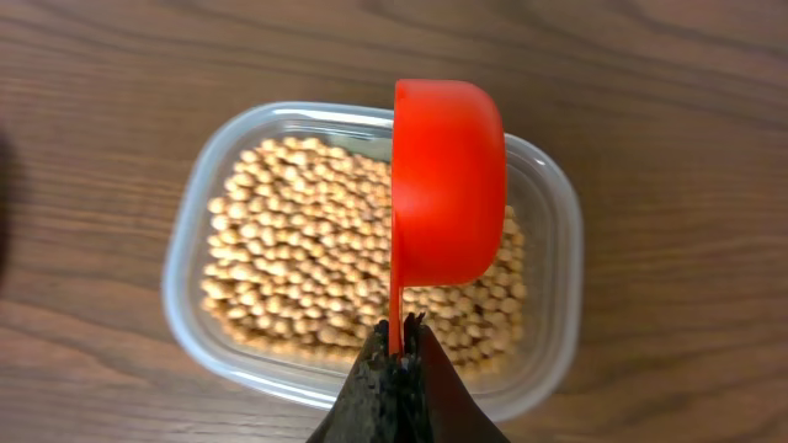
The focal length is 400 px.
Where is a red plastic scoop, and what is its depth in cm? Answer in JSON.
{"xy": [447, 143], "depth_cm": 9.8}
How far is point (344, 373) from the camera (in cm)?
15.2
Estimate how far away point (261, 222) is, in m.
0.17
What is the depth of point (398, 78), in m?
0.26
